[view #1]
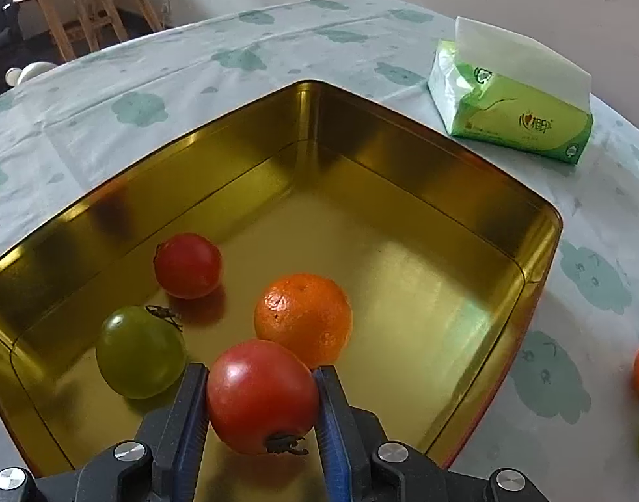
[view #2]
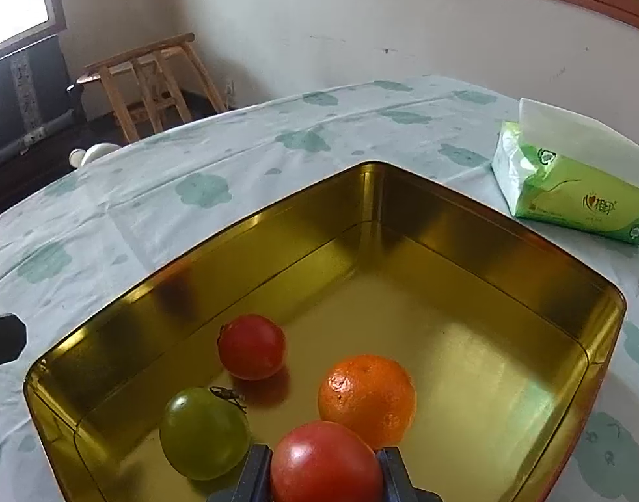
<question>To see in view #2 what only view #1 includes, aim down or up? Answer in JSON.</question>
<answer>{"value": "down"}</answer>
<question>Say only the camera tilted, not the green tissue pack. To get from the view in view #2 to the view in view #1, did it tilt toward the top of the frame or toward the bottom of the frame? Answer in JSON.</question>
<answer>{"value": "toward the bottom of the frame"}</answer>
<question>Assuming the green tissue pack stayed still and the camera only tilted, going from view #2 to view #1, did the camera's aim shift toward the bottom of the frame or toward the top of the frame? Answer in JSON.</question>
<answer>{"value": "toward the bottom of the frame"}</answer>
